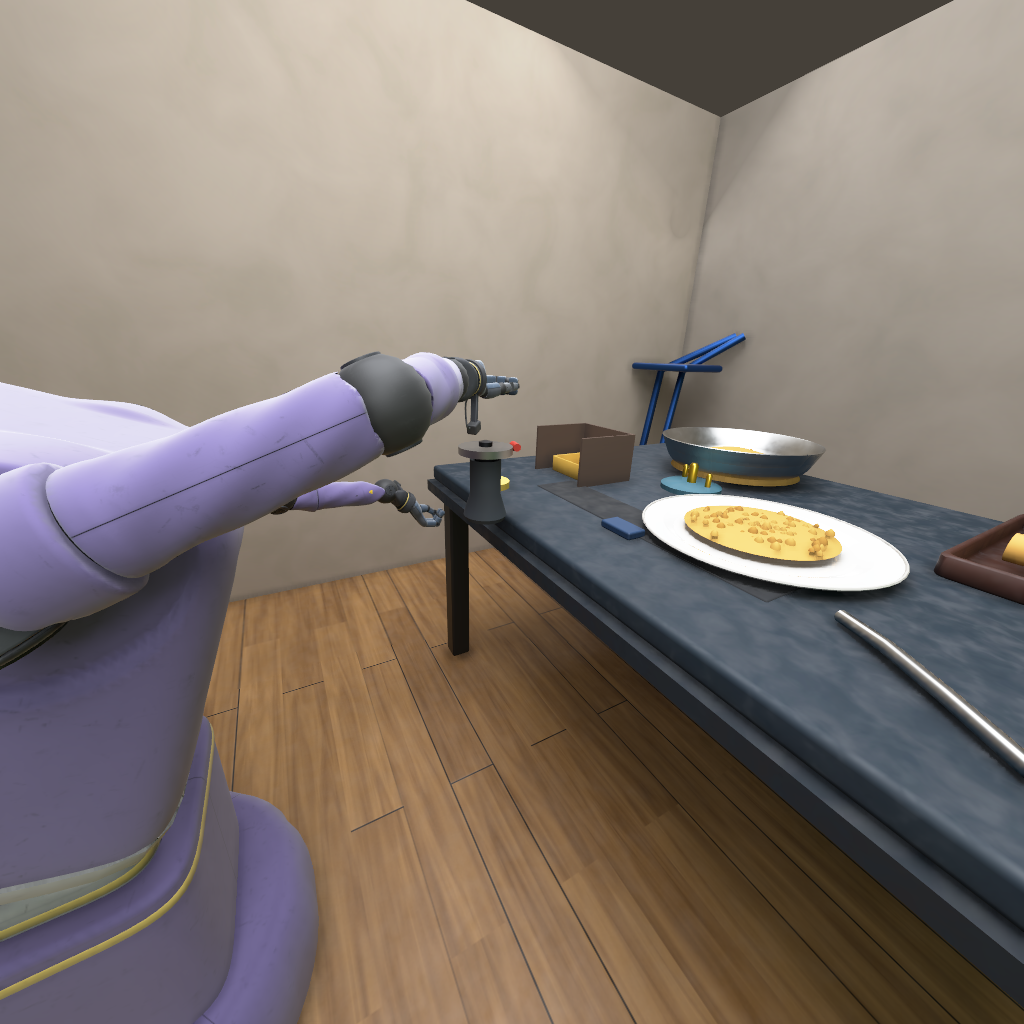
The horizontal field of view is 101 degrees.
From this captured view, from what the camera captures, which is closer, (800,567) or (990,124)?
(800,567)

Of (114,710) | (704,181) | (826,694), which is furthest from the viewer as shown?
(704,181)

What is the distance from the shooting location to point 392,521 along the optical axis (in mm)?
2176

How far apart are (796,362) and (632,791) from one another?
221.3cm

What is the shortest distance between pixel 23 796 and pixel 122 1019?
439 millimetres

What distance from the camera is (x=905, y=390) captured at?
1.832 meters

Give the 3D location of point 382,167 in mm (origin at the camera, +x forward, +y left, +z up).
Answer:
(1669, 520, 1383)

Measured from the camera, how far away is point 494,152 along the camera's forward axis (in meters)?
1.848

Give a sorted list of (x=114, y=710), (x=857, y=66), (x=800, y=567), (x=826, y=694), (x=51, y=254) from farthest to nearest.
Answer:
(x=857, y=66), (x=51, y=254), (x=800, y=567), (x=826, y=694), (x=114, y=710)

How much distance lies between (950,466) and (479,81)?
254.5cm

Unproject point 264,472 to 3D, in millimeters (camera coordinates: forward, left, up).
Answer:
(315, 188, 30)

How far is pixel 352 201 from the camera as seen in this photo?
165.8cm

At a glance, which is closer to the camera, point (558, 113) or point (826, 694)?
point (826, 694)

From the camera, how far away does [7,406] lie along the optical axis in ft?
1.429

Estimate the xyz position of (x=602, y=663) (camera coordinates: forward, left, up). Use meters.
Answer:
(1.613, -0.351, -0.588)

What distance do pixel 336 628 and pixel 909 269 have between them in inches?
113.01

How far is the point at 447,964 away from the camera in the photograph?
2.643 feet

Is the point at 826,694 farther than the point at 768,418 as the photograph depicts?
No

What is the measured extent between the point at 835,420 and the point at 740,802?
1860 millimetres

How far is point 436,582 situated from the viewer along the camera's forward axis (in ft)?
7.028

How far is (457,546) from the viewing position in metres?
1.461

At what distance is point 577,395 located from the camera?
8.157 feet

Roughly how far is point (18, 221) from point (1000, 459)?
11.483 feet
